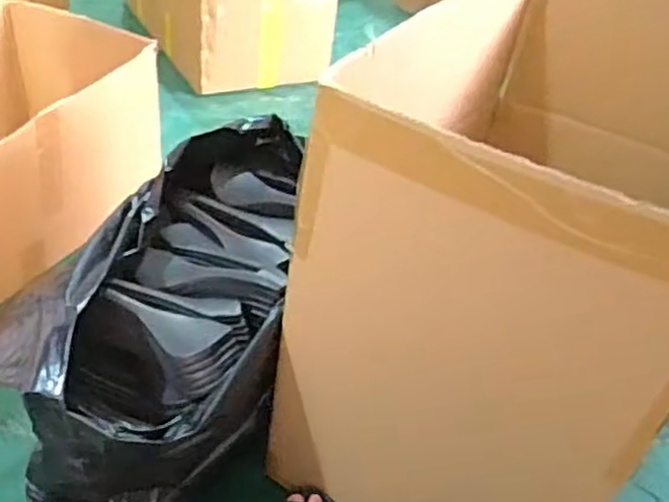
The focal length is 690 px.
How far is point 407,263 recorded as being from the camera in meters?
0.725

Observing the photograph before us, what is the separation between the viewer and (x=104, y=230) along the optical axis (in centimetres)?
86.2

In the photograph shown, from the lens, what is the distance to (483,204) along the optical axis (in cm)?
64.0

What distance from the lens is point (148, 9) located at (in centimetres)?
216.9

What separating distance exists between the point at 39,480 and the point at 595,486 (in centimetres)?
71.6

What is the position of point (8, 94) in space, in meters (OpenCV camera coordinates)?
(-0.732, -0.341, 1.561)

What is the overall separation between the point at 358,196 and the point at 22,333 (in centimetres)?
40.3

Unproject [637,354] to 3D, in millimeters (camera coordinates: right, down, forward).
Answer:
(258, 94, 625)

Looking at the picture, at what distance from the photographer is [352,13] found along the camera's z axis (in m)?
2.628

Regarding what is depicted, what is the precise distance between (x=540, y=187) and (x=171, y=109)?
1.431 meters

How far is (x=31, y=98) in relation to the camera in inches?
63.00

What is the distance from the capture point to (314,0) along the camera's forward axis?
6.658ft

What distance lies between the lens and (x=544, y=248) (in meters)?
0.646

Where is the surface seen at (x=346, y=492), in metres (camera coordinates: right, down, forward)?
(0.016, 0.328, 0.902)

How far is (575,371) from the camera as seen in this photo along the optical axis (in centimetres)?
67.2

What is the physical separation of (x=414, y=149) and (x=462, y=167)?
0.046 m
